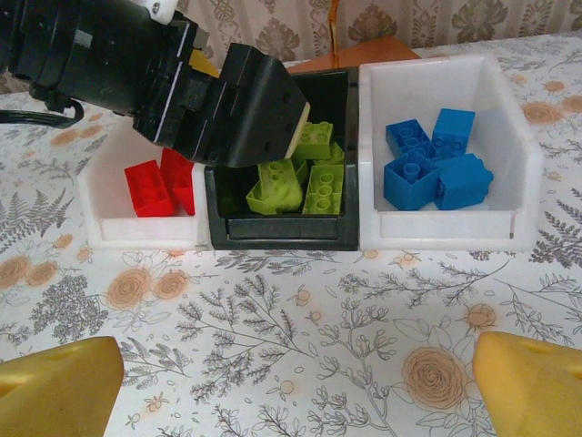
Calculate the distance from the white container at (100,228) to point (376,66).
[a] 55.7 cm
[b] 29.5 cm
[c] 15.7 cm
Answer: b
What's the difference between how far the white container at (100,228) is and how far point (496,319) is from the camera?
[a] 22.5 cm
[b] 7.2 cm
[c] 12.7 cm
[d] 40.0 cm
Answer: b
Tell me the distance between the camera and point (190,36).
[a] 5.1 cm
[b] 17.6 cm
[c] 9.5 cm
Answer: b
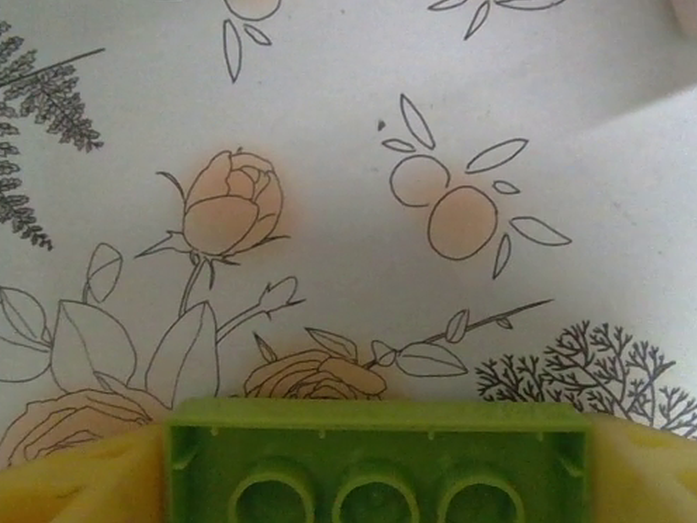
Calculate the distance from the lime lego at (374,470) to point (512,2).
[a] 7.8 cm
[b] 3.1 cm
[c] 12.5 cm
[d] 4.9 cm
Answer: a
Tell me the distance between the camera and the lime lego at (374,470).
[a] 4.1 cm
[b] 8.4 cm
[c] 17.1 cm
[d] 2.0 cm
Answer: b
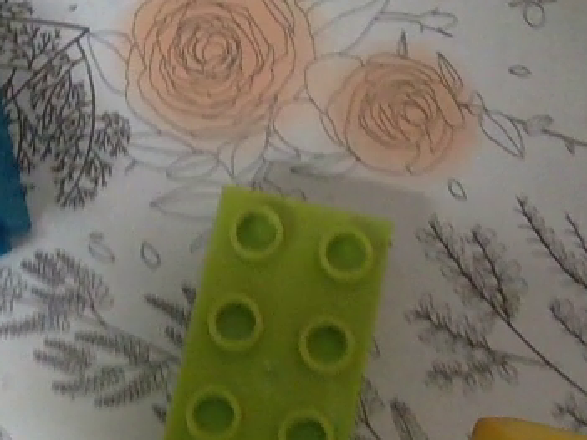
Calculate the distance from point (0,144) to the lime green brick at (273,382).
[a] 7.2 cm
[b] 21.1 cm
[c] 36.0 cm
[d] 12.4 cm
Answer: a
Tell me the distance between the camera and the lime green brick at (273,382).
[a] 11.4 cm
[b] 16.8 cm
Answer: a
